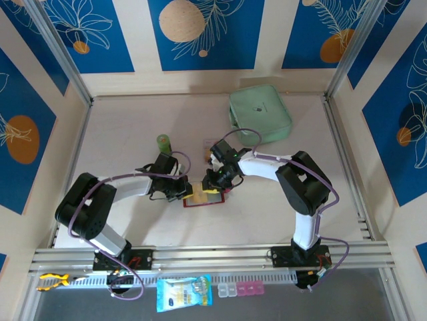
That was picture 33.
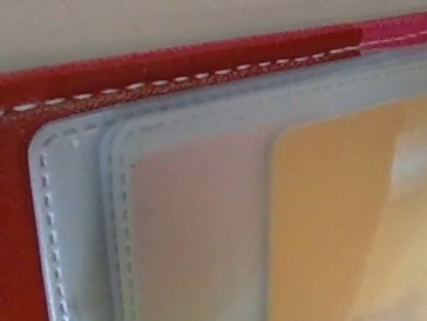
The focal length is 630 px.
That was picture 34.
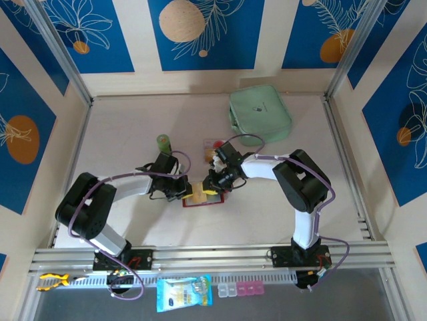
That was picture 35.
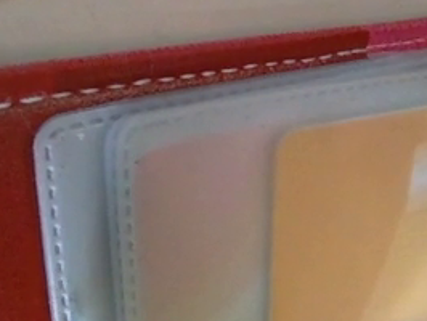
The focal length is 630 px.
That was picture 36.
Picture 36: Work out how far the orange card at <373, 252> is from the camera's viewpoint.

91mm

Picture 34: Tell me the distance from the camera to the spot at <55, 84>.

64mm

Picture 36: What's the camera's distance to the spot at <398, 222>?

91mm

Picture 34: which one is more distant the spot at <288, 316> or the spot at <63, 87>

the spot at <288, 316>

